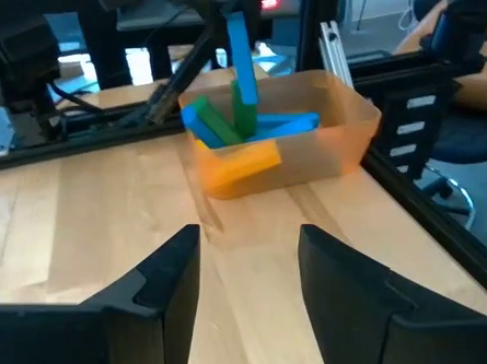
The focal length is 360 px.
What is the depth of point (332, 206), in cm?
34.3
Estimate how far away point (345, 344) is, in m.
0.074
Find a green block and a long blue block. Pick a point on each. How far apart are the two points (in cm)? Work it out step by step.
Green block: pixel (209, 116), depth ≈ 33.7 cm
Long blue block: pixel (239, 37), depth ≈ 29.2 cm
Difference across the image ≈ 6.2 cm
Depth difference = 33.7 - 29.2 = 4.5 cm
Distance = √(difference across the image² + depth difference²) = √(6.2² + 4.5²) = 7.7 cm
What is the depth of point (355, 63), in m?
0.536
